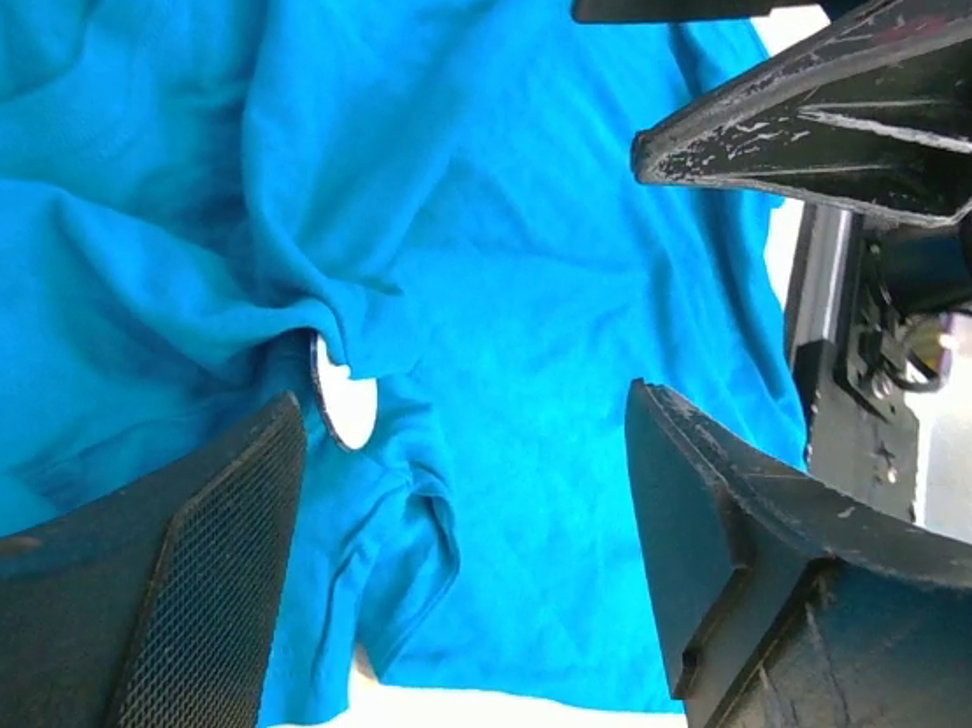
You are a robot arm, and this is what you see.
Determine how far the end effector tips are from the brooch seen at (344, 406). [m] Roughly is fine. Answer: That's about 0.07 meters.
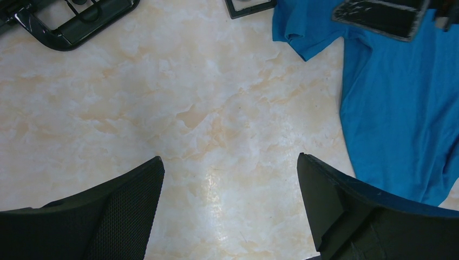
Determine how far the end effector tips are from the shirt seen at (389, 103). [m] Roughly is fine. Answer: That's about 0.34 meters.
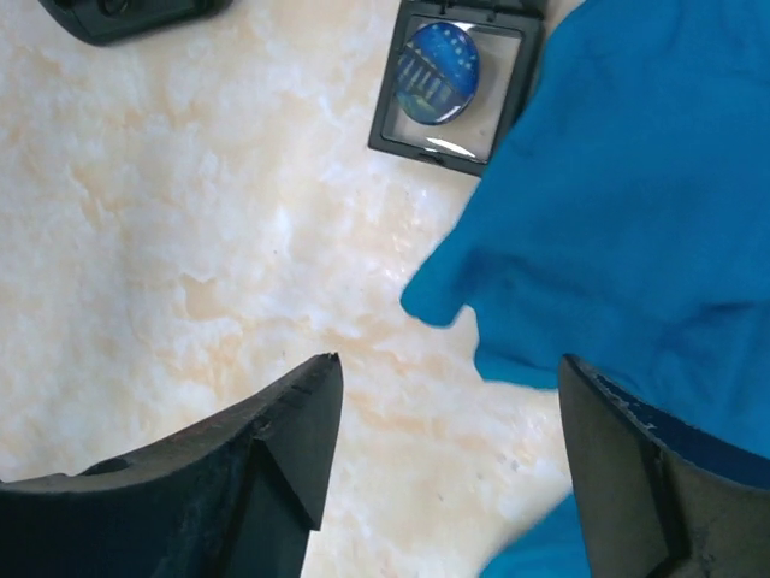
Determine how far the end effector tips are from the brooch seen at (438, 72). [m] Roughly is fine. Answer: That's about 0.14 meters.
